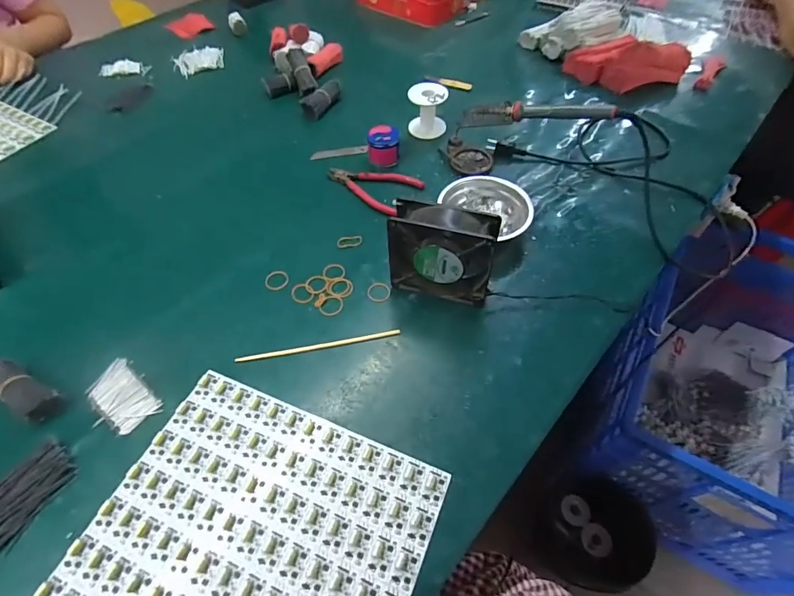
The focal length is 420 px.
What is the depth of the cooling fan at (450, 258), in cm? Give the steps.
Endpoints: (387, 236), (493, 257)
True size ≈ 13.1 cm
Size in the image = √((493 - 387)² + (257 - 236)²) = 108 px
Distance = focal length × true size / size in the image = 420 × 13.1 / 108 = 50.9 cm
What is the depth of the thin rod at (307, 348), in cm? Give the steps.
Endpoints: (234, 361), (400, 332)
True size ≈ 20.0 cm
Size in the image = √((400 - 234)² + (361 - 332)²) = 169 px
Distance = focal length × true size / size in the image = 420 × 20.0 / 169 = 49.7 cm
